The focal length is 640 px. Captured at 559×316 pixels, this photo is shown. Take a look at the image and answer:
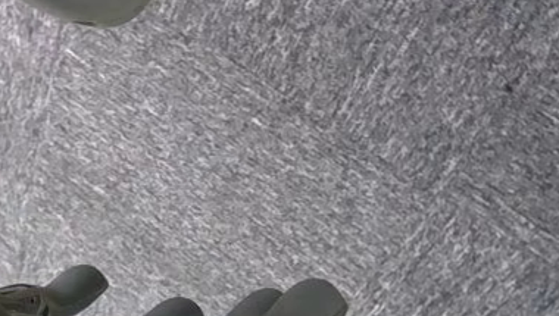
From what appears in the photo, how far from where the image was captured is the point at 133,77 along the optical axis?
0.858 meters

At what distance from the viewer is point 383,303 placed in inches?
32.95

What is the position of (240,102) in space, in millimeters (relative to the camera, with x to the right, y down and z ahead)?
(-52, -69, 807)

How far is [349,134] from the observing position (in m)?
0.765

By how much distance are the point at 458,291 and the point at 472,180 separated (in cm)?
14.5

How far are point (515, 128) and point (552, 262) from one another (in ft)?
0.511

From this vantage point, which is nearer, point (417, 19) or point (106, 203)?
point (417, 19)

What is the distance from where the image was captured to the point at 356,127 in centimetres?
75.8

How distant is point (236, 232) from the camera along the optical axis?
89.0cm

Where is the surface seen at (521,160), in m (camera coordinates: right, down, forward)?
(0.241, 0.005, 0.701)

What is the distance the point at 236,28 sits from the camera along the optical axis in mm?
769

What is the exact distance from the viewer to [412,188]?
29.91 inches

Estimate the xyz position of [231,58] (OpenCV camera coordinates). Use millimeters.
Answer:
(-61, -121, 786)

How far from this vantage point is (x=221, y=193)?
872 mm

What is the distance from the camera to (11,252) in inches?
44.57

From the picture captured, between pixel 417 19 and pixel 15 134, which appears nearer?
pixel 417 19

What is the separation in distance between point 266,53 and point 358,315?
36.5cm

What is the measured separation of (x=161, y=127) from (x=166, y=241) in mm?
188

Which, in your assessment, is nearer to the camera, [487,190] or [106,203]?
[487,190]

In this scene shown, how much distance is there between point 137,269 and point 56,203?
181 millimetres

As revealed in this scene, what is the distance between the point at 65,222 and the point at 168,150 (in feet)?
0.918
